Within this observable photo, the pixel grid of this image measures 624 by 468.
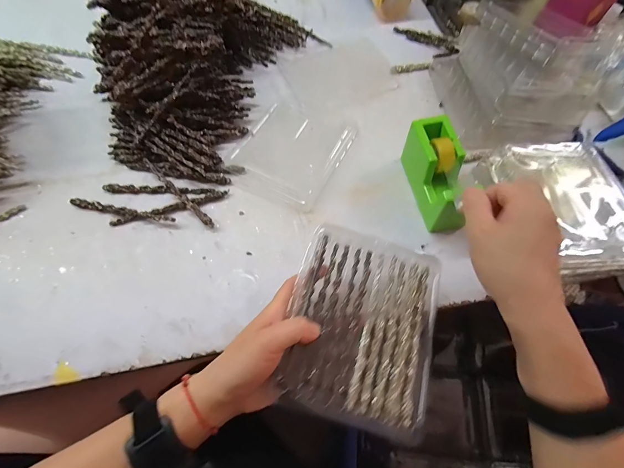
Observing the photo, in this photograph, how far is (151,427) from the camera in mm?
257

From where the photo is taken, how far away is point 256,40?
57.4 centimetres

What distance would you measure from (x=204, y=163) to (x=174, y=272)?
16.1cm

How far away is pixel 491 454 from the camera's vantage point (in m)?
0.57

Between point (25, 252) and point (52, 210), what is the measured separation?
6.3 centimetres

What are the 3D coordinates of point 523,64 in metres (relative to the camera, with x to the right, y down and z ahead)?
(0.338, -0.270, 0.495)

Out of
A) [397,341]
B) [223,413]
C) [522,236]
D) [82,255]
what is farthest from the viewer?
[82,255]

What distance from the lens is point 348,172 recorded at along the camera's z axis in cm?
46.2

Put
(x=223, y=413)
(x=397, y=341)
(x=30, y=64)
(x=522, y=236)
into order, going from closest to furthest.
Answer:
(x=522, y=236), (x=223, y=413), (x=397, y=341), (x=30, y=64)

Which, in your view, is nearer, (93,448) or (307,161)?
(93,448)

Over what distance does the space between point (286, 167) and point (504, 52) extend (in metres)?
0.41

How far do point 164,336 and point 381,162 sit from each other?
1.207 ft

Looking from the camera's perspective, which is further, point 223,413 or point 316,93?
point 316,93

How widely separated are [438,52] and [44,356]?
2.424ft

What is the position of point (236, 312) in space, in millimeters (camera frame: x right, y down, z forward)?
(-87, 91, 366)

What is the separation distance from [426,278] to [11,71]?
70.5 cm

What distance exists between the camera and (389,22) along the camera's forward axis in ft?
2.00

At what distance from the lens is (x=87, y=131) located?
1.614 feet

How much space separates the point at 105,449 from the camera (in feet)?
0.83

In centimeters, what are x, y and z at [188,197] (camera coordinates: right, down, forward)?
(-16.9, -5.0, 43.4)

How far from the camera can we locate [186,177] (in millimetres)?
453

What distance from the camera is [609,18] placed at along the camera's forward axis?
597 mm

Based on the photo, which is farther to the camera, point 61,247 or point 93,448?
point 61,247
